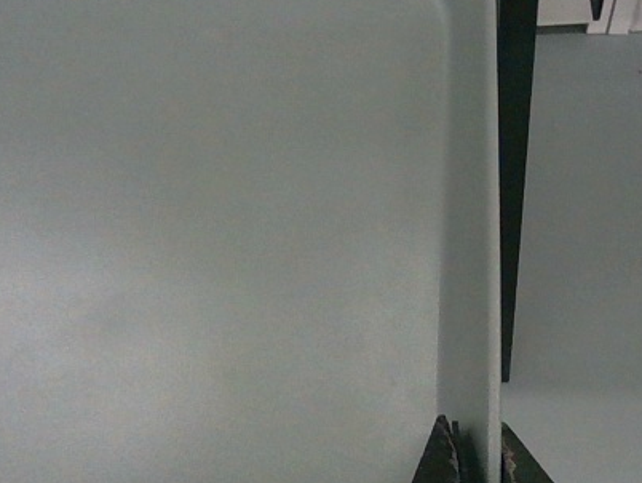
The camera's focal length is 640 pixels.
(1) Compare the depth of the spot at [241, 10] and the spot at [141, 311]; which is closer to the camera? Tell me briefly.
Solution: The spot at [141, 311], by the look of it.
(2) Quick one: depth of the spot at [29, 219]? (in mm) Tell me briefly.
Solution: About 131 millimetres from the camera.
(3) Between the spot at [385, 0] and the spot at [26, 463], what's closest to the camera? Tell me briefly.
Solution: Going with the spot at [26, 463].
